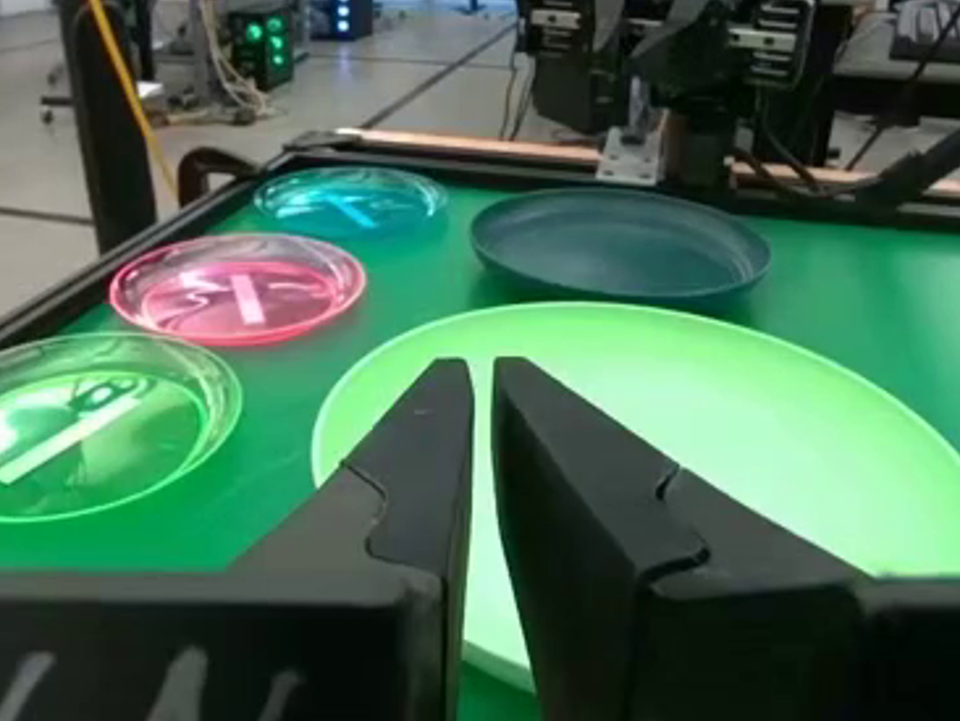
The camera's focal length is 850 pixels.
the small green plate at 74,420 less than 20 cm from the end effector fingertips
No.
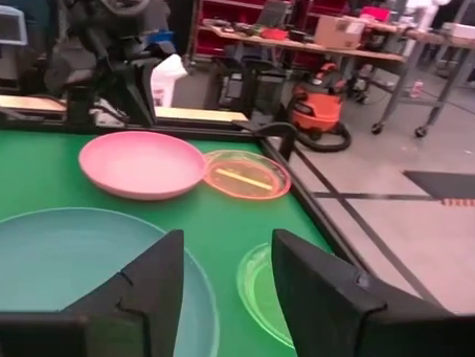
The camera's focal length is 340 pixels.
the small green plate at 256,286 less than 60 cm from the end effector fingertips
Yes.
